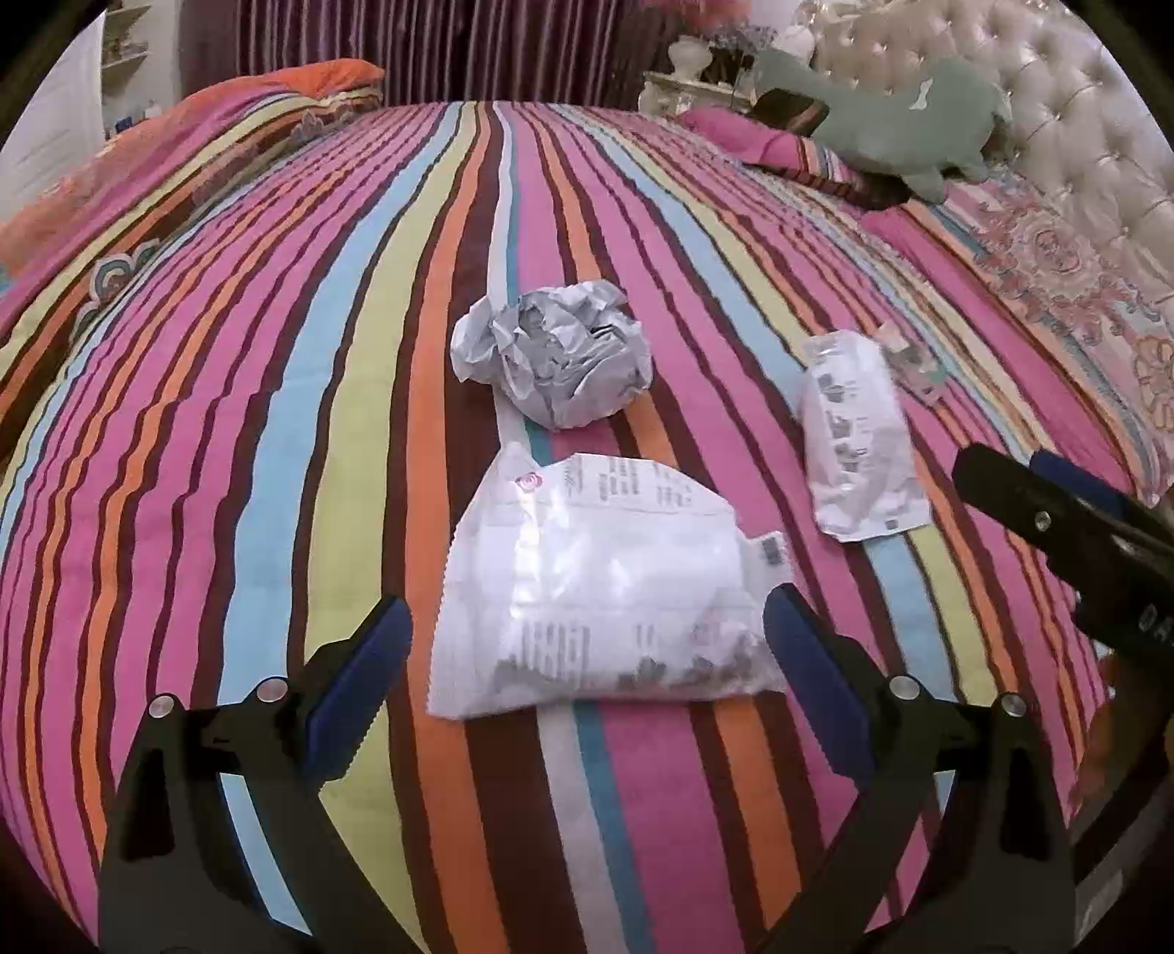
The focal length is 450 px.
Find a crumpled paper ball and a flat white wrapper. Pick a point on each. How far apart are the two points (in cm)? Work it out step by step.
Crumpled paper ball: pixel (560, 357), depth ≈ 15.9 cm
Flat white wrapper: pixel (858, 434), depth ≈ 17.1 cm
Gap across the image ≈ 13.0 cm
Depth gap = 17.1 − 15.9 = 1.2 cm
Total distance = √(gap across the image² + depth gap²) = √(13.0² + 1.2²) = 13.1 cm
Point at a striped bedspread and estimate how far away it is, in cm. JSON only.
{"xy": [219, 410], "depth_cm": 17.4}
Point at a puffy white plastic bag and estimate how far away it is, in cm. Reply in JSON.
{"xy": [599, 587], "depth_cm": 12.0}
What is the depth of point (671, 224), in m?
0.365
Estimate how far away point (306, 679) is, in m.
0.068
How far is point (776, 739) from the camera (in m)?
0.128
